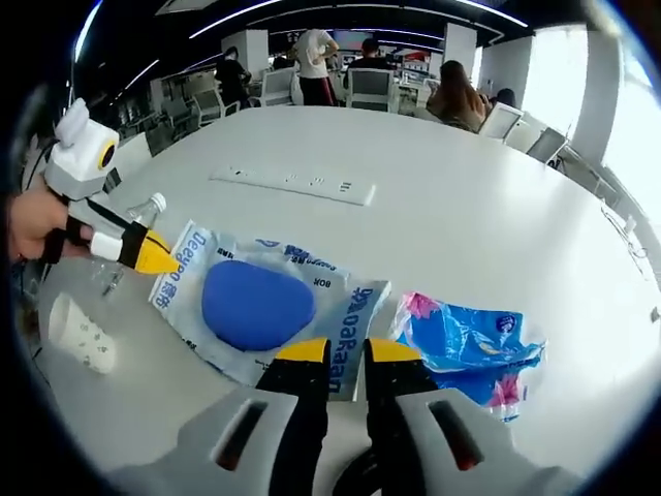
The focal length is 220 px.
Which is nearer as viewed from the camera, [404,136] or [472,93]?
[404,136]

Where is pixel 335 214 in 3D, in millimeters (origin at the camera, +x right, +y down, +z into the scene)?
(-10, -32, 267)

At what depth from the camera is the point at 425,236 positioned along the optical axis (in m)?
0.244

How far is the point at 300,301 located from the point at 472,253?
0.198 meters

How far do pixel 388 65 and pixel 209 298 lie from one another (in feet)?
8.028

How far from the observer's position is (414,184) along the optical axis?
32.5cm

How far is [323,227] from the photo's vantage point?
9.84 inches

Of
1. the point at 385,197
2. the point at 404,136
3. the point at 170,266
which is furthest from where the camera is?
the point at 404,136

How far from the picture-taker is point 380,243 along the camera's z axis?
0.234 m

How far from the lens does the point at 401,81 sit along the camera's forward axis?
2.242 meters

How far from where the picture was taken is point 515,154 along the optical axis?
0.556 metres

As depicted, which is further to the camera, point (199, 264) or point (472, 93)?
point (472, 93)

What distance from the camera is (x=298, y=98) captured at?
8.232 ft

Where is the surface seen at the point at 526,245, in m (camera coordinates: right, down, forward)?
(0.268, 0.008, 0.236)

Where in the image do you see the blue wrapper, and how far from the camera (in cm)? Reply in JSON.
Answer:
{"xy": [470, 346], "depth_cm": 12.9}

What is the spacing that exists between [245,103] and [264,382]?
346.0cm

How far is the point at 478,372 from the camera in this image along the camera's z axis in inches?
4.57

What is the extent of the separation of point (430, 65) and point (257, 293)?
20.956 ft
